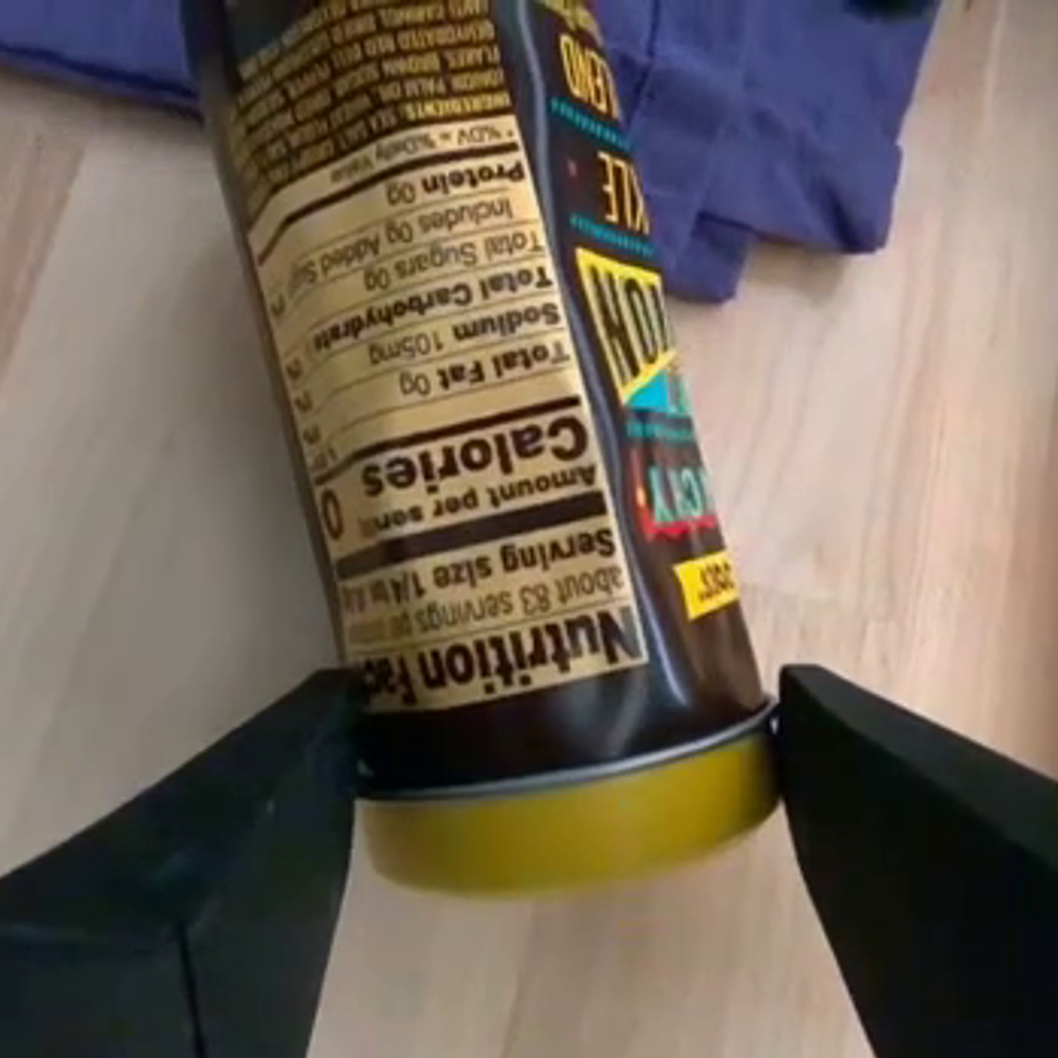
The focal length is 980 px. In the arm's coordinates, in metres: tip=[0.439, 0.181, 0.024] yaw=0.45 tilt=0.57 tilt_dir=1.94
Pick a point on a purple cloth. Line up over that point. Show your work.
Purple cloth: pixel (777, 122)
Spot straight below the gripper: (567, 712)
Offset right in the image ≈ 0.034 m
Offset up in the image ≈ 0.084 m
Image right, in the arm's axes = (cos(yaw), sin(yaw)) = (cos(0.45), sin(0.45)) = (0.900, 0.435)
Image up, in the arm's axes = (-sin(yaw), cos(yaw)) = (-0.435, 0.900)
Move = offset right × image right + offset up × image up = 0.034 × (0.900, 0.435) + 0.084 × (-0.435, 0.900) = (-0.006, 0.090) m
Target = tip + move = (0.439, 0.181) + (-0.006, 0.090) = (0.433, 0.271) m
Length of the move = √((-0.006)² + 0.090²) = 0.090 m
Lined up before the move (within 0.02 m)? 0.090 ≥ 0.02, so no
